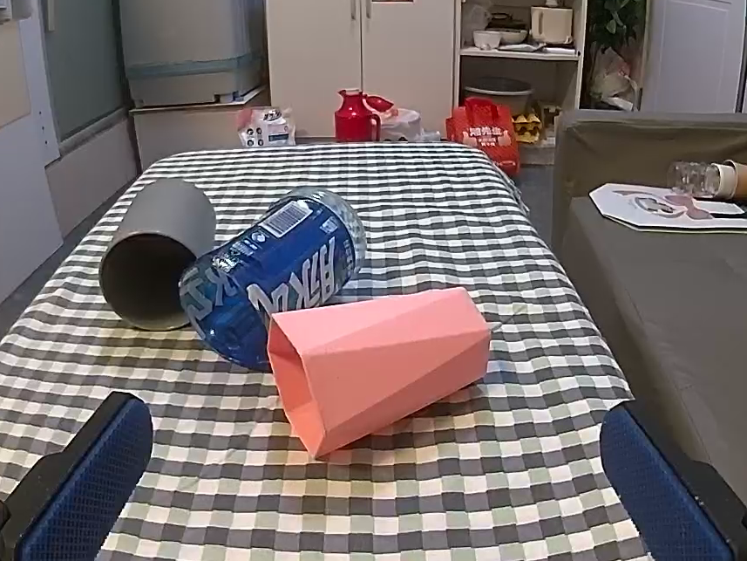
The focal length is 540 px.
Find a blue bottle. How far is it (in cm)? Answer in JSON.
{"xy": [295, 257], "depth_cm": 29.6}
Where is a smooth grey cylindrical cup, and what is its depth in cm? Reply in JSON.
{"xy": [169, 222], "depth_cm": 31.7}
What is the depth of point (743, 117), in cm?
99.4
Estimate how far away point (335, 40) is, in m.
1.89
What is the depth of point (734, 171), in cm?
96.5
